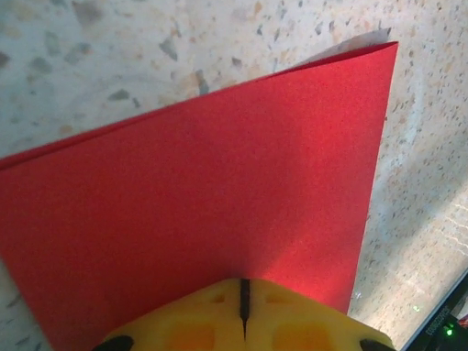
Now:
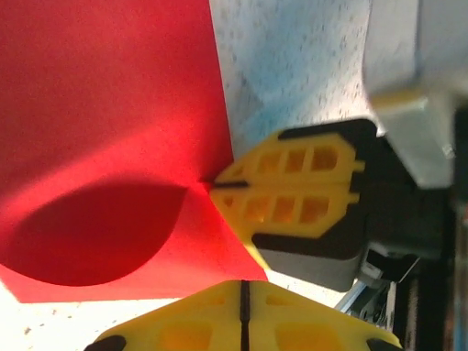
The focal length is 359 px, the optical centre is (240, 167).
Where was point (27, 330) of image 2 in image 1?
out of view
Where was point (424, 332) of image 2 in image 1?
moved
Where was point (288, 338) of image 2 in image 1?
on the gripper
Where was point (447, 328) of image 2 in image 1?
moved
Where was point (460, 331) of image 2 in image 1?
out of view
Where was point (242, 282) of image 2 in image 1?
on the gripper
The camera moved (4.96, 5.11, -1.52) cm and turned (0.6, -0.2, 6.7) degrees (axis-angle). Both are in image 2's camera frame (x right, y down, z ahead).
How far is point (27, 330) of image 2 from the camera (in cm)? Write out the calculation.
Match in image 1: out of view, so can't triangulate
Estimated depth ~ 11.8 cm
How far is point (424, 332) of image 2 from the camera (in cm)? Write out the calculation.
Match in image 1: it moved, so can't triangulate
Estimated depth ~ 10.8 cm
